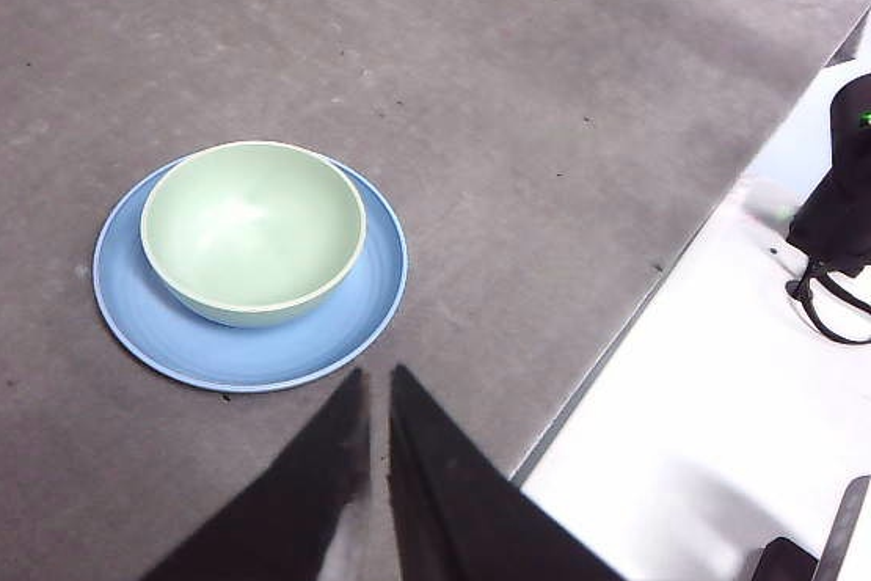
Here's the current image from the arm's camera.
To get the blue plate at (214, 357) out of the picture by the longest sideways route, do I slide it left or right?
Right

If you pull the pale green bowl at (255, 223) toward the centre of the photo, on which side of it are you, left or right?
Right

